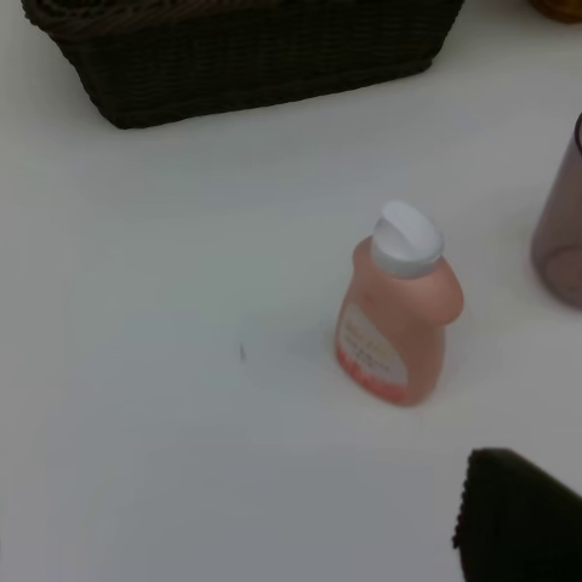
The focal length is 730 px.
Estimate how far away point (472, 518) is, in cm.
11.7
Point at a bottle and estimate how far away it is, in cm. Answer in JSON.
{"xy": [395, 323], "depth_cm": 31.9}
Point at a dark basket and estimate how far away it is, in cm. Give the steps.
Location: (238, 55)
Opposite edges: (72, 64), (431, 64)
Size in pixels = 431 - 72 = 359 px
Physical size ≈ 24.4 cm
Depth = focal length * physical size / size in pixels = 730 * 24.4 / 359 = 49.6 cm
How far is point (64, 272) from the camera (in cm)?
42.8
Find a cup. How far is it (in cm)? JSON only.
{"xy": [565, 217], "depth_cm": 35.8}
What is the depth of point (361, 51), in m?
0.480
